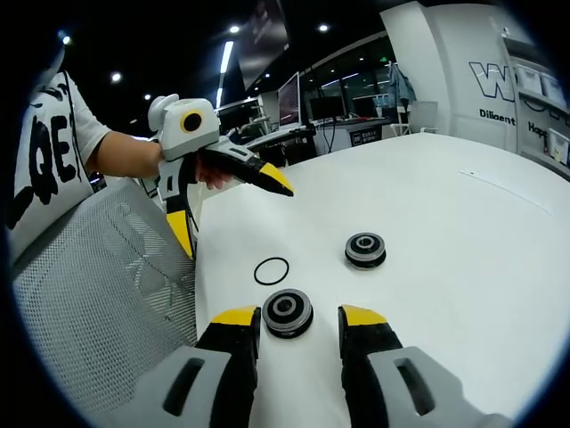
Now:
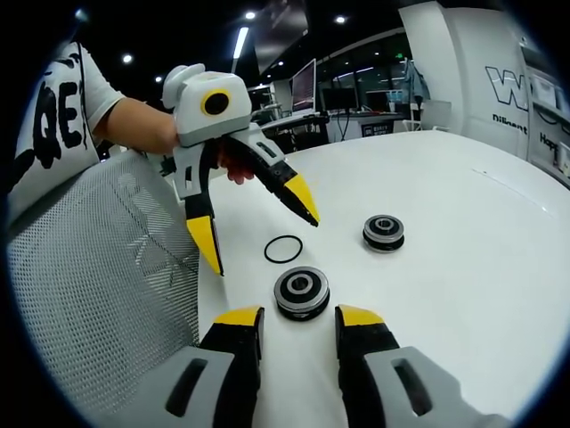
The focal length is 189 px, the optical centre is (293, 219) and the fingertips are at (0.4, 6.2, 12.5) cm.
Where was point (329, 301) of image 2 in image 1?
[312, 320]
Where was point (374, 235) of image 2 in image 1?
[355, 255]
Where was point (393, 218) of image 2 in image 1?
[373, 234]
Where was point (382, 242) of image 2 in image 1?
[364, 261]
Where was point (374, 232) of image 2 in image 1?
[355, 251]
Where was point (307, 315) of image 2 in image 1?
[293, 333]
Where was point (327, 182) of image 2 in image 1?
[312, 198]
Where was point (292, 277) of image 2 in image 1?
[278, 300]
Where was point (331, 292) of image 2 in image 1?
[315, 312]
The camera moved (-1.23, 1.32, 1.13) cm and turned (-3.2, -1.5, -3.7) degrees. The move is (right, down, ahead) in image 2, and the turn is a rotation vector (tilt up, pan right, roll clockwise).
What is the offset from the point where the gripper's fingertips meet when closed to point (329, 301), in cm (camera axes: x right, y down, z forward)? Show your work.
In image 1: (312, 320)
Lens distortion: large, but it has little effect on this depth
Corrected for the turn = (312, 320) rotated by (3.2, 1.5, 3.7) degrees = (310, 308)
Disparity in x = 310 − 329 = -19 px
Pixels from centre = 310 − 293 = 17 px
Depth = (focal length × move right − pixels from centre × move ahead) / disparity = (189 × (-1.23) − 17 × 1.13) / (-19) = (-232.47 − 19.21) / (-19) = -251.68 / (-19) = 13.2 cm
Right of the camera ≈ 2.7 cm
Down from the camera ≈ 6.3 cm
From the fingertips = (right, down, depth) − fingertips = (2.7, 6.3, 13.2) − (0.4, 6.2, 12.5) = (2.3, 0.1, 0.7) cm
Would closing now pinch that exact spot? maybe
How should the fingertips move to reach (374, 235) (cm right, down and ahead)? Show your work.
In image 1: (355, 255)
Lens distortion: too large to triangulate
Depth by eye ≈ 16.5 cm
Right of the camera ≈ 7.6 cm
Down from the camera ≈ 1.6 cm
From the fingertips = (right, down, depth) − fingertips = (7.6, 1.6, 16.5) − (0.4, 6.2, 12.5) = (7.2, -4.6, 4.0) cm
Would closing now pinch that exact spot? no
